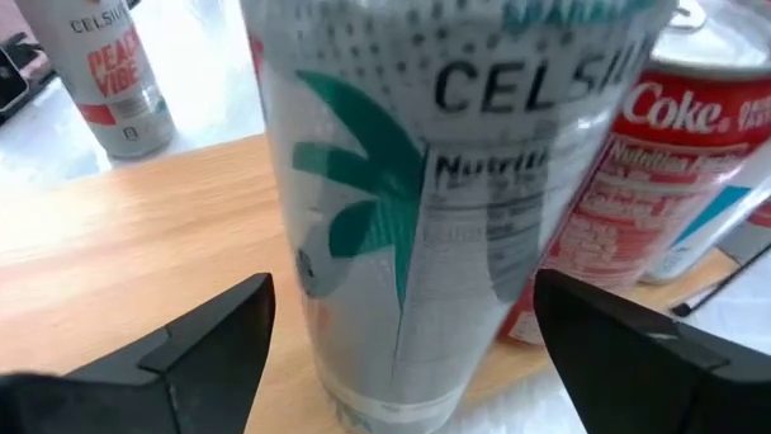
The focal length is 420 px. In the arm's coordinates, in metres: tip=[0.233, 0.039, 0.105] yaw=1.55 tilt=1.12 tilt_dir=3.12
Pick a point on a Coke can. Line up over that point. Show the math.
Coke can: at (690, 131)
Spot straight below the gripper: (390, 395)
Offset right in the picture: about 0.058 m
Offset up in the picture: about 0.013 m
Picture right, in the arm's axes = (cos(yaw), sin(yaw)) = (cos(1.55), sin(1.55)) = (0.021, 1.000)
Picture up, in the arm's axes = (-sin(yaw), cos(yaw)) = (-1.000, 0.021)
Move = offset right * picture right + offset up * picture up = 0.058 * (0.021, 1.000) + 0.013 * (-1.000, 0.021) = (-0.012, 0.058) m
Goal = tip + move = (0.233, 0.039) + (-0.012, 0.058) = (0.221, 0.097) m
Distance to move = sqrt((-0.012)^2 + 0.058^2) = 0.059 m
Lined up before the move (within 0.02 m)? 0.059 >= 0.02, so no
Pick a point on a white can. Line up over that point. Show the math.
White can: at (747, 190)
Spot straight below the gripper: (390, 395)
Offset right in the picture: about 0.121 m
Offset up in the picture: about 0.046 m
Picture right, in the arm's axes = (cos(yaw), sin(yaw)) = (cos(1.55), sin(1.55)) = (0.021, 1.000)
Picture up, in the arm's axes = (-sin(yaw), cos(yaw)) = (-1.000, 0.021)
Move = offset right * picture right + offset up * picture up = 0.121 * (0.021, 1.000) + 0.046 * (-1.000, 0.021) = (-0.043, 0.122) m
Goal = tip + move = (0.233, 0.039) + (-0.043, 0.122) = (0.190, 0.161) m
Distance to move = sqrt((-0.043)^2 + 0.122^2) = 0.129 m
Lined up before the move (within 0.02 m)? 0.129 >= 0.02, so no
